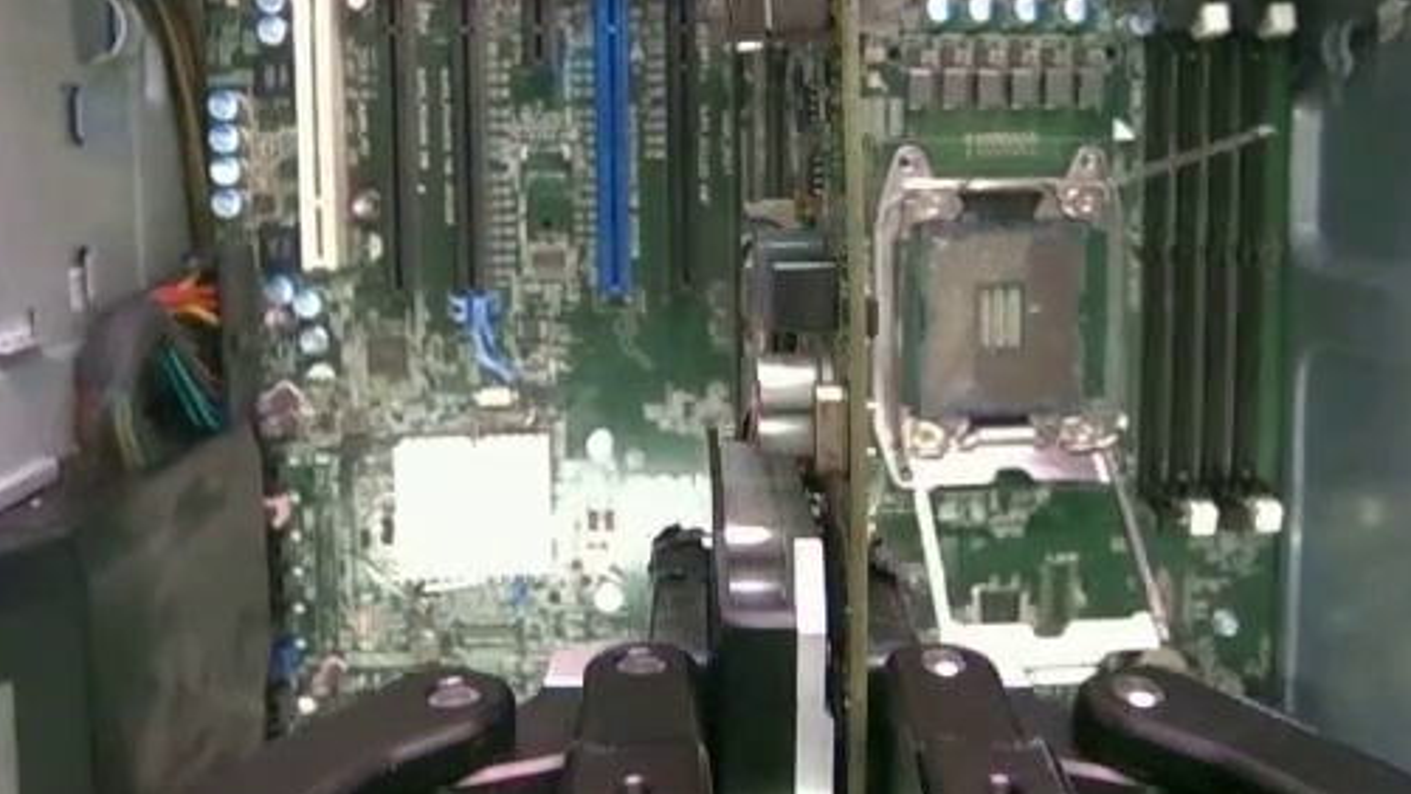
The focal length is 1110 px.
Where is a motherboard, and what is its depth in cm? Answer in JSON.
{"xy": [483, 108], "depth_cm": 31.9}
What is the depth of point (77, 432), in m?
0.252
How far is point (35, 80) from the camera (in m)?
0.242
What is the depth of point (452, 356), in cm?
32.4
